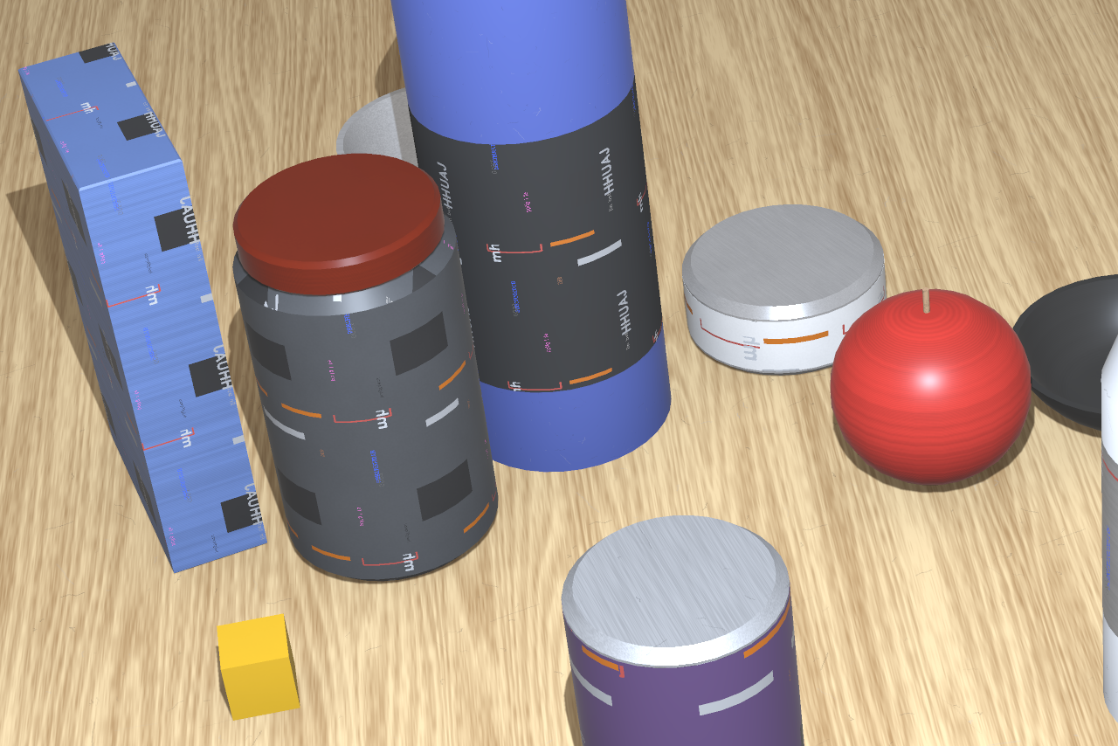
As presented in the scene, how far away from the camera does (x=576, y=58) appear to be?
3.485ft

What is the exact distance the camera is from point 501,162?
3.542 ft

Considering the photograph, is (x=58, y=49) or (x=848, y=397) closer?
(x=848, y=397)

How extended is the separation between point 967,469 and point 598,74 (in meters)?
0.207

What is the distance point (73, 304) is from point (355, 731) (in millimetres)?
335

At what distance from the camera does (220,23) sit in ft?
4.956

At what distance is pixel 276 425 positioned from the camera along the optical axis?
109.0cm

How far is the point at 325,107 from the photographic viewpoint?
1.426m

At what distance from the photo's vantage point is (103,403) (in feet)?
3.961

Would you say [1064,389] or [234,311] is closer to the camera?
[1064,389]

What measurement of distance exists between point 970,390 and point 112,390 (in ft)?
1.115

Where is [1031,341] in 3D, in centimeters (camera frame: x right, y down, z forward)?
(19.1, -1.3, 116.6)

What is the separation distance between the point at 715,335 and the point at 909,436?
0.134 meters

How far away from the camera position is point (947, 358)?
108.5 centimetres

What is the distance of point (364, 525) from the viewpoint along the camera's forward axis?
1097mm

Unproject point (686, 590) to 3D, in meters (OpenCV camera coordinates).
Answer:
(0.041, 0.070, 0.924)

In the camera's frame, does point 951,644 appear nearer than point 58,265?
Yes

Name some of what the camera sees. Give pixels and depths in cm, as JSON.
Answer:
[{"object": "cube", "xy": [258, 666], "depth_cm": 105.2}, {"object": "can", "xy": [781, 286], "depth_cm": 119.1}]
